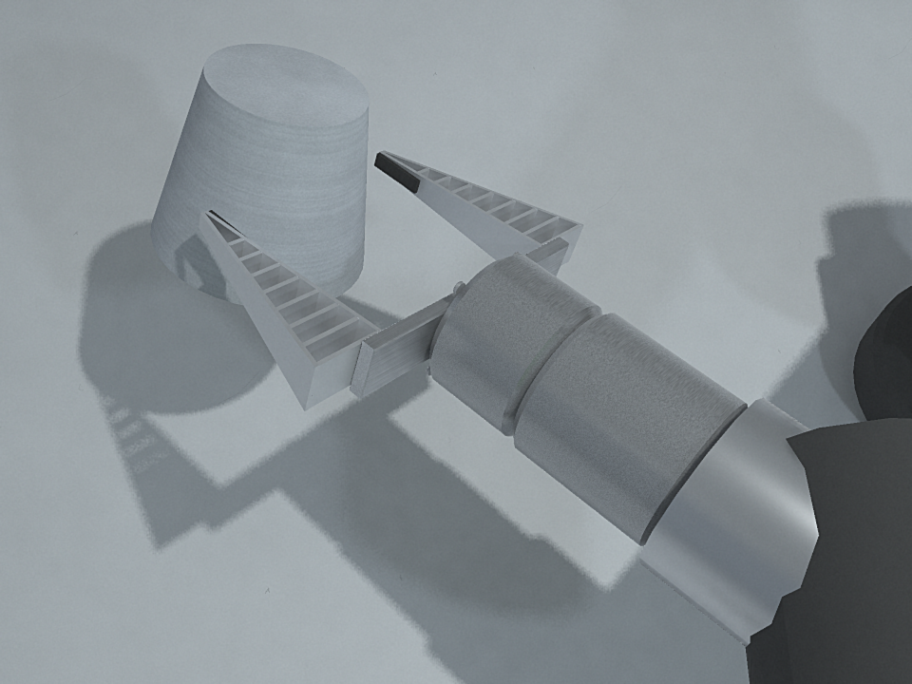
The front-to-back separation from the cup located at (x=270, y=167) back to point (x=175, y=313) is 0.198 meters.
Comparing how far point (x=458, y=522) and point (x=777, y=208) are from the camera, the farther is point (x=777, y=208).
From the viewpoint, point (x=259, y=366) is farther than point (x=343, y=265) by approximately 0.142 meters.
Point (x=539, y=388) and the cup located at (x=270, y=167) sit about 0.131 meters from each other.
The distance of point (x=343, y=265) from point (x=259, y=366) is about 0.161 meters.
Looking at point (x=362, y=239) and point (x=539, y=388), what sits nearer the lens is point (x=539, y=388).
